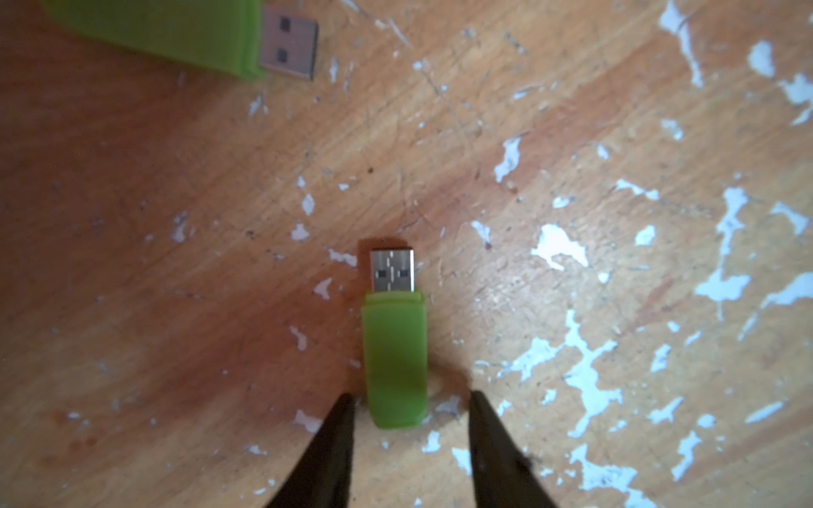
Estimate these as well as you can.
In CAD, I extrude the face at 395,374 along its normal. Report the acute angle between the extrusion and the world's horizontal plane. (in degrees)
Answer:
About 89 deg
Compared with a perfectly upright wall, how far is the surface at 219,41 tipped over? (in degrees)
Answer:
About 85 deg
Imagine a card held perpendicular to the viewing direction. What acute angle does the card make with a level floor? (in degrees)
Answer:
About 17 deg
